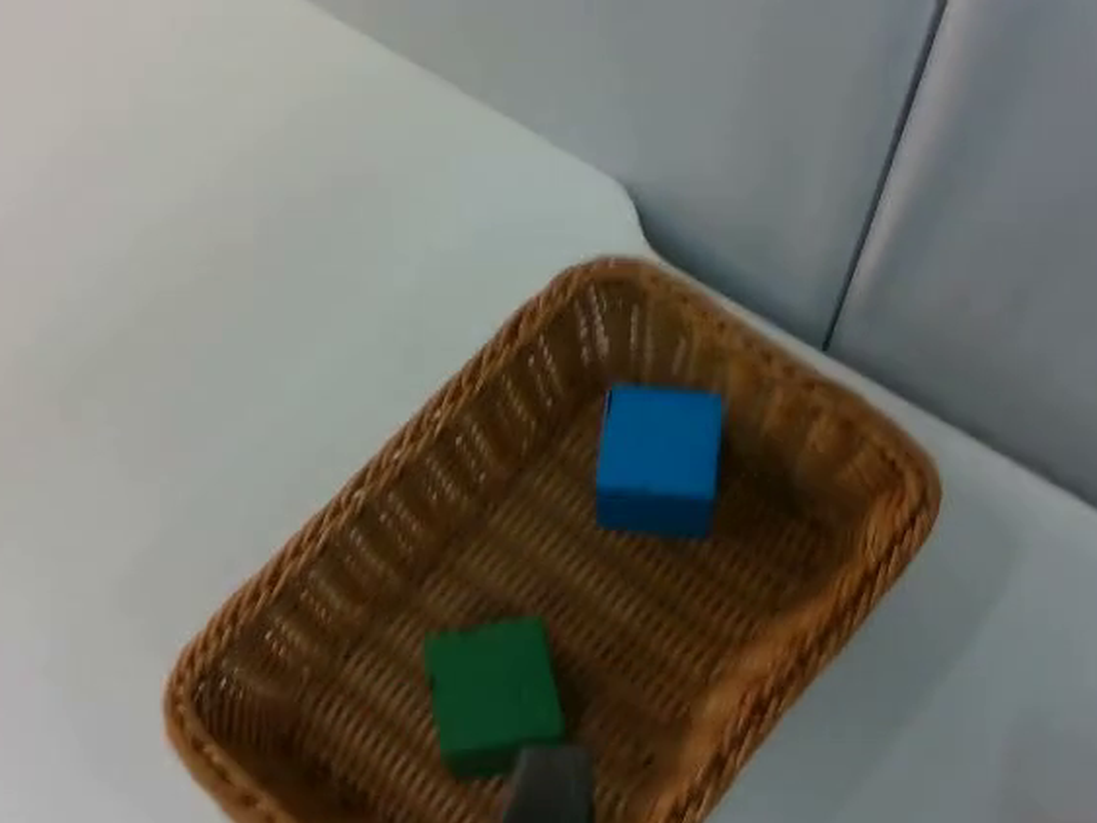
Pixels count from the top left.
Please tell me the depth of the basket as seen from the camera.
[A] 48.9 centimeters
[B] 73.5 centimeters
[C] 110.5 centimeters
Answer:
[A] 48.9 centimeters
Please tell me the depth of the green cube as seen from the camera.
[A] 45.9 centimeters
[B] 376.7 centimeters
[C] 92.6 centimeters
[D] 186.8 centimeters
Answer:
[A] 45.9 centimeters
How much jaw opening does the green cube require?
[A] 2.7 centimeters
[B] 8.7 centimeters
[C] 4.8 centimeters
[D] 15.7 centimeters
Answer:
[C] 4.8 centimeters
